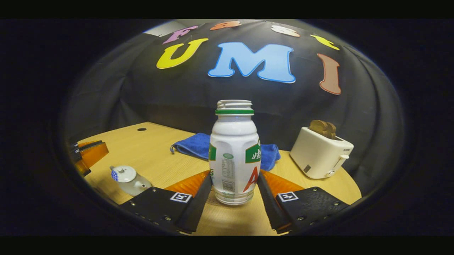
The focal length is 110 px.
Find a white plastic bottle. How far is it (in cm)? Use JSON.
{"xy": [235, 148], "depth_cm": 9.9}
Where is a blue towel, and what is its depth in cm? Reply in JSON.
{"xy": [193, 146], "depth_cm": 34.7}
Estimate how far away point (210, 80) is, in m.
0.418
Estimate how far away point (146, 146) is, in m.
0.330
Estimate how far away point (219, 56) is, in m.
0.351
